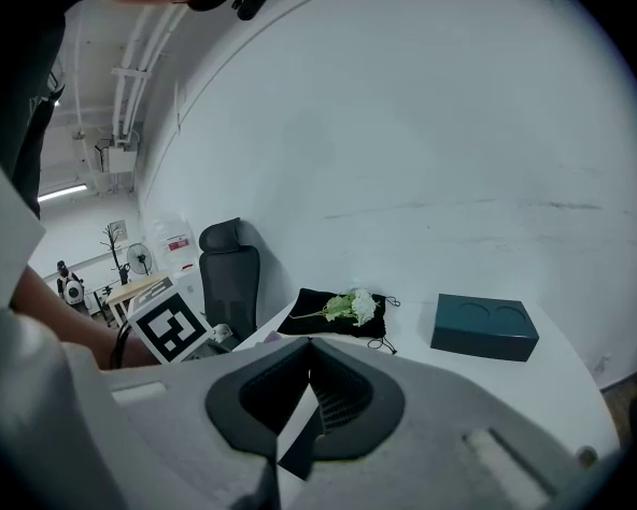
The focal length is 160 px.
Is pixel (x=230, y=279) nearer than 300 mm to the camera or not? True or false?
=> false
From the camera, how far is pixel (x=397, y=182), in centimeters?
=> About 42.1 cm.
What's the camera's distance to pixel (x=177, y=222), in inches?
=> That's 42.9 in.
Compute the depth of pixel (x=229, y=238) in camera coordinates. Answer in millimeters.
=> I'd estimate 725 mm.
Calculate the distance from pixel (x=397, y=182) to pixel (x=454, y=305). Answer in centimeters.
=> 36.3 cm
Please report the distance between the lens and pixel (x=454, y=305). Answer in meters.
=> Roughly 0.331 m.
